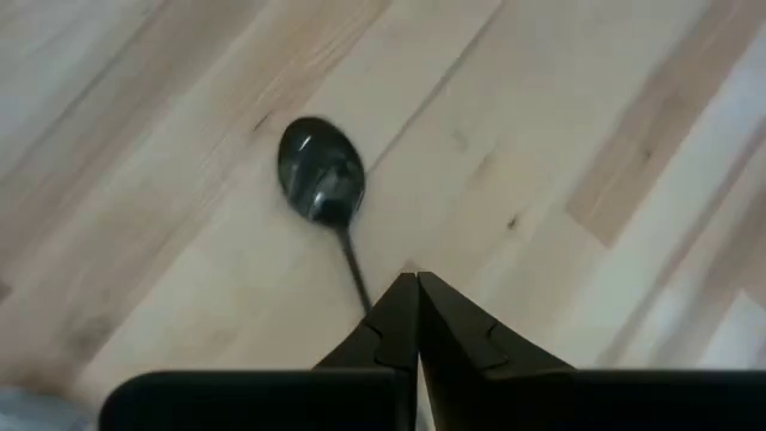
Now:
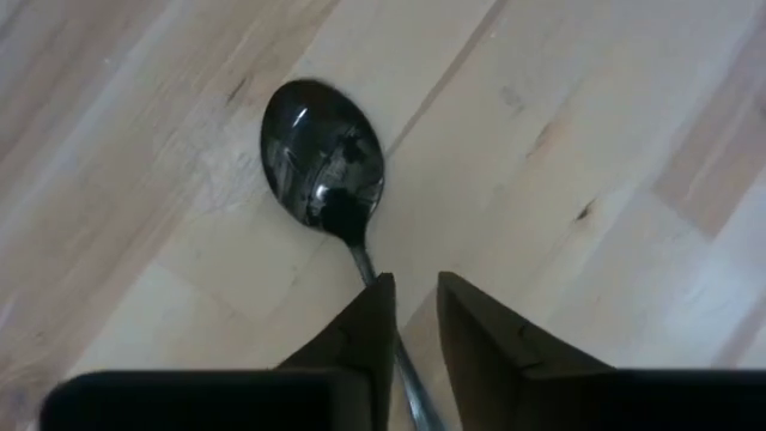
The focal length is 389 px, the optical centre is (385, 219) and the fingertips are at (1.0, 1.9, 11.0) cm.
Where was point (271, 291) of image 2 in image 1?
[278, 268]
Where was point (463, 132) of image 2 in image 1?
[424, 159]
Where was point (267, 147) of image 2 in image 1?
[281, 164]
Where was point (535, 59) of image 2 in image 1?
[477, 110]
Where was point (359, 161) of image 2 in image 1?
[347, 176]
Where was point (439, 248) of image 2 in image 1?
[406, 242]
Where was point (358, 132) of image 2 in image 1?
[347, 156]
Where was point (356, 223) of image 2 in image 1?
[343, 219]
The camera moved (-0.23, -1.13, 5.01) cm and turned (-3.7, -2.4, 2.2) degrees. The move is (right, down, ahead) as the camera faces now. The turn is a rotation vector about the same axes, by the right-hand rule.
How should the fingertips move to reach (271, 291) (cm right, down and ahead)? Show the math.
Match in image 1: (278, 268)
Lens distortion: small
Without the rotation = (278, 268) rotated by (3.7, 2.4, -2.2) degrees = (297, 246)
Disparity in y = 246 - 291 = -45 px
Pixels from centre = 246 - 219 = 27 px
Depth = (focal length * move down - pixels from centre * move ahead) / disparity = (389 * (-1.13) - 27 * 5.01) / (-45) = (-439.57 - 135.27) / (-45) = -574.84 / (-45) = 12.8 cm
Right of the camera = (x - centre x) * depth / focal length = (271 - 385) * 12.8 / 389 = -3.8 cm
Down from the camera = (y - centre y) * depth / focal length = (291 - 219) * 12.8 / 389 = 2.4 cm
Offset = (right, down, depth) - fingertips = (-3.8, 2.4, 12.8) - (1.0, 1.9, 11.0) = (-4.8, 0.5, 1.8) cm
If I closed now, would that point be between the fingertips? no
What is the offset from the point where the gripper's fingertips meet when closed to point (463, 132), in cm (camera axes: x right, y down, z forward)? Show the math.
Match in image 1: (424, 159)
Lens distortion: small
Without the rotation = (424, 159) rotated by (3.7, 2.4, -2.2) degrees = (438, 131)
Disparity in x = 438 - 463 = -25 px
Pixels from centre = 438 - 385 = 53 px
Depth = (focal length * move right - pixels from centre * move ahead) / disparity = (389 * (-0.23) - 53 * 5.01) / (-25) = (-89.47 - 265.53) / (-25) = -355 / (-25) = 14.2 cm
Right of the camera = (x - centre x) * depth / focal length = (463 - 385) * 14.2 / 389 = 2.8 cm
Down from the camera = (y - centre y) * depth / focal length = (132 - 219) * 14.2 / 389 = -3.2 cm
Offset = (right, down, depth) - fingertips = (2.8, -3.2, 14.2) - (1.0, 1.9, 11.0) = (1.8, -5.1, 3.2) cm
If I closed now, would that point be between the fingertips? no
